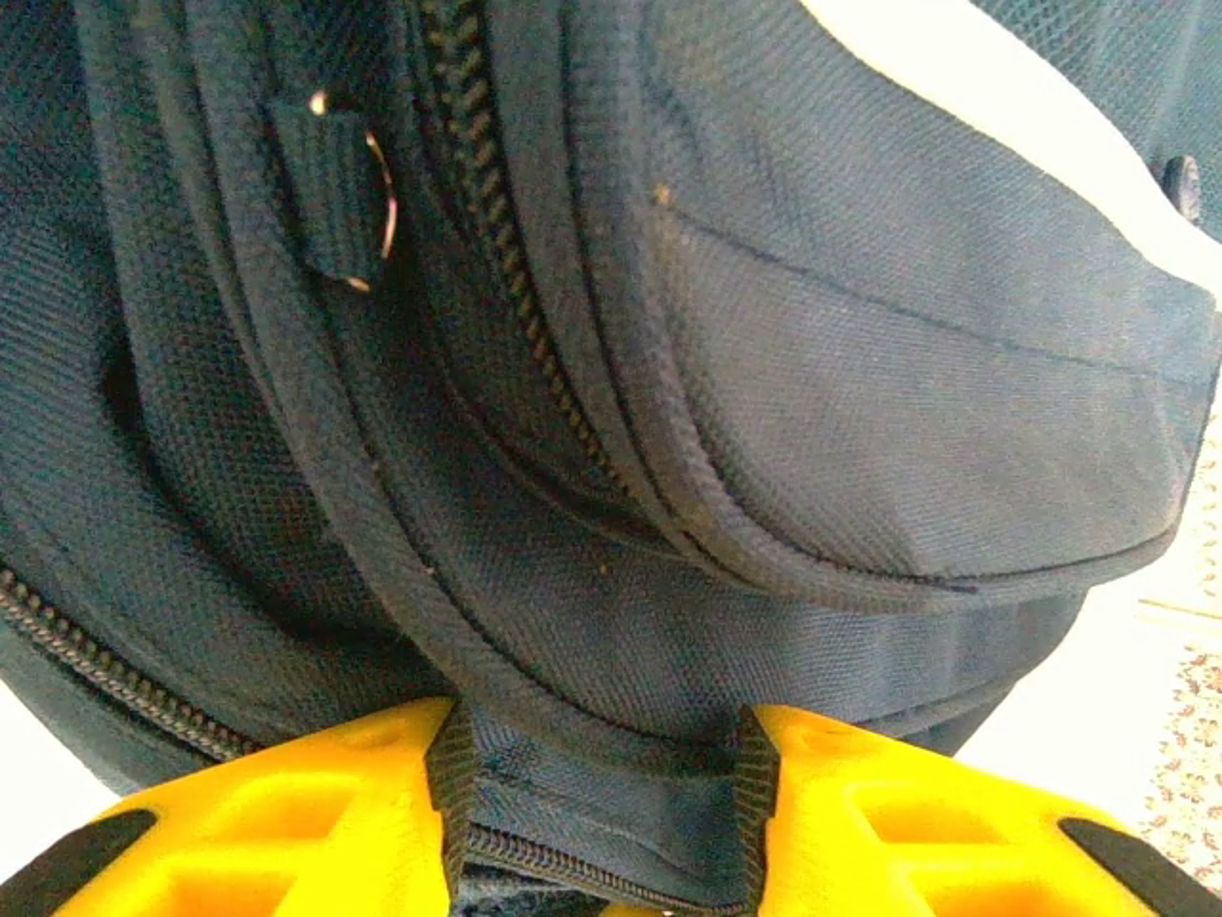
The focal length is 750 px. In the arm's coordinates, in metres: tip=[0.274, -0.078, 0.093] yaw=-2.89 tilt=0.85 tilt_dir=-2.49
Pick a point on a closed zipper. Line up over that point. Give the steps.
Closed zipper: pixel (506, 249)
Where the gripper would land: (604, 739)
Offset right in the picture ≈ -0.024 m
Offset up in the picture ≈ 0.057 m
Picture right, in the arm's axes = (cos(yaw), sin(yaw)) = (cos(-2.89), sin(-2.89)) = (-0.969, -0.249)
Picture up, in the arm's axes = (-sin(yaw), cos(yaw)) = (0.249, -0.969)
Move = offset right · picture right + offset up · picture up = -0.024 · (-0.969, -0.249) + 0.057 · (0.249, -0.969) = (0.037, -0.049) m
Goal = tip + move = (0.274, -0.078) + (0.037, -0.049) = (0.311, -0.127) m
Distance to move = √(0.037² + (-0.049)²) = 0.061 m
Lined up already (within 0.02 m)? 0.061 ≥ 0.02, so no
